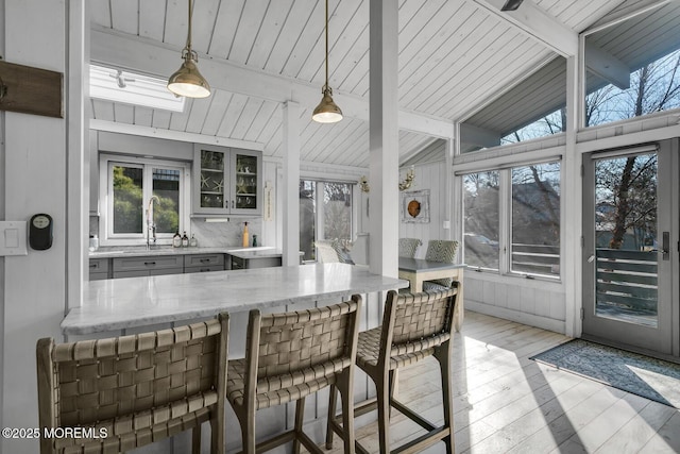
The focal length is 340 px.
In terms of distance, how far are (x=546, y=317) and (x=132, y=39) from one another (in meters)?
5.13

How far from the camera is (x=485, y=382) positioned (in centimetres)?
270

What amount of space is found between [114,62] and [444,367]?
3330 mm

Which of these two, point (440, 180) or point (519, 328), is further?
point (440, 180)

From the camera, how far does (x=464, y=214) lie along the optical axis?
509 cm

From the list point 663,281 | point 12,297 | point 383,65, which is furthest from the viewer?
point 663,281

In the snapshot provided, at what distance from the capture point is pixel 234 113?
4188mm

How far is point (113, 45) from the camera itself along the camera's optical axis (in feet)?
9.06

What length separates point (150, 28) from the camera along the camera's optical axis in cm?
280

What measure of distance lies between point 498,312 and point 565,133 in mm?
2360

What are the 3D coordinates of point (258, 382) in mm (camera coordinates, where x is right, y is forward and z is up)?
(-281, 1160, -535)

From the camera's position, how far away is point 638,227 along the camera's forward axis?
333 centimetres

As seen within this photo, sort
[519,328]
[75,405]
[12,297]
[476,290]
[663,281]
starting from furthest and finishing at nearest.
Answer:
[476,290]
[519,328]
[663,281]
[12,297]
[75,405]

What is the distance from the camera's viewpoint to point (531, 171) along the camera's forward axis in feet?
13.9

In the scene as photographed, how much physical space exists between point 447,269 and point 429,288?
0.42 metres

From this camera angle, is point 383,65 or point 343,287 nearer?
point 343,287

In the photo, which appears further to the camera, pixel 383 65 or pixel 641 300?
pixel 641 300

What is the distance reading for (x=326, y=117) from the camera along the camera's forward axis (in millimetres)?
2596

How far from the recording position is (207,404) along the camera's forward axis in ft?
3.37

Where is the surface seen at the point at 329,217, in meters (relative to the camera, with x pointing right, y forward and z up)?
(-0.18, 6.07, 0.17)

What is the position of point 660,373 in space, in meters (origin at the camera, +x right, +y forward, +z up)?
(2.70, 2.83, -1.23)

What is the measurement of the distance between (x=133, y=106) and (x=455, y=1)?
357cm

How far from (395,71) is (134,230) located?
158 inches
